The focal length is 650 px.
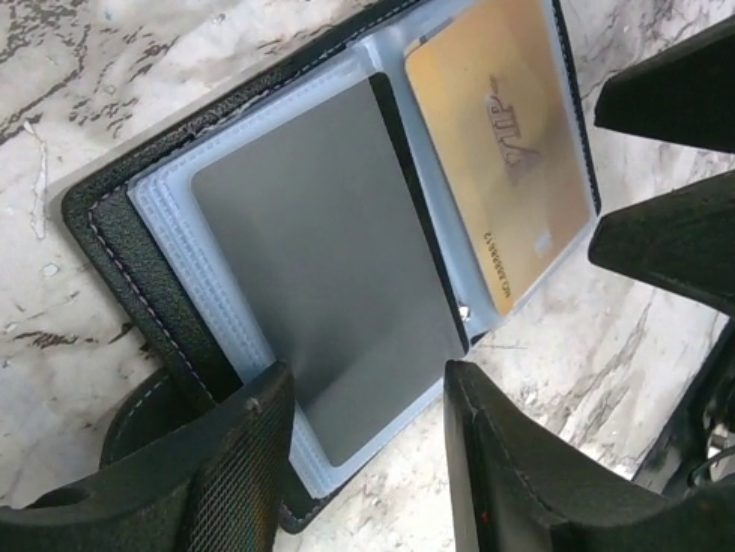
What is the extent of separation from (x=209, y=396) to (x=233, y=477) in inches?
1.98

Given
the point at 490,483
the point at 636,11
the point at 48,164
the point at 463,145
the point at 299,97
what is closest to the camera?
the point at 490,483

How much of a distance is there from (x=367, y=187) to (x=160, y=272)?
0.172 ft

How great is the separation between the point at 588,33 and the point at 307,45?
123 millimetres

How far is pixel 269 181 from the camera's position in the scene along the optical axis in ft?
0.46

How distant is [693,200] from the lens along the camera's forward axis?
13.4 cm

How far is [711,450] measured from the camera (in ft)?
1.22

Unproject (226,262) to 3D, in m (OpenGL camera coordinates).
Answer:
(-0.029, 0.003, -0.136)

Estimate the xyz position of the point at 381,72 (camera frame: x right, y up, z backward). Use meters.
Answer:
(0.003, 0.047, -0.153)

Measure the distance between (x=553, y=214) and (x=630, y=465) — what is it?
0.571ft

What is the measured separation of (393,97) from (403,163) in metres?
0.02

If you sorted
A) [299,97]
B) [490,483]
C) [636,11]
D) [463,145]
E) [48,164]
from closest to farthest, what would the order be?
1. [490,483]
2. [48,164]
3. [299,97]
4. [463,145]
5. [636,11]

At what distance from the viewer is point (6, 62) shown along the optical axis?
112mm

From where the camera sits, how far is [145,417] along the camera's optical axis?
0.14 meters

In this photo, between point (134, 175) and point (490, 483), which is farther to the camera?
point (134, 175)

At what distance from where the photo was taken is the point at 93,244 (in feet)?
0.40

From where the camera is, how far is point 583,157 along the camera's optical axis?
0.22m

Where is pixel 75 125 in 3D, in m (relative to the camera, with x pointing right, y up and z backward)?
(-0.053, 0.027, -0.121)

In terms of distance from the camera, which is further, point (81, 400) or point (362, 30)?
point (362, 30)

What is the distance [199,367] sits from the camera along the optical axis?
0.454ft

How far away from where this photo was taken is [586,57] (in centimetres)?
22.7

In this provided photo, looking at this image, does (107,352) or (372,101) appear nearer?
(107,352)

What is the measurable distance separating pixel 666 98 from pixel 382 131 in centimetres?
9.1
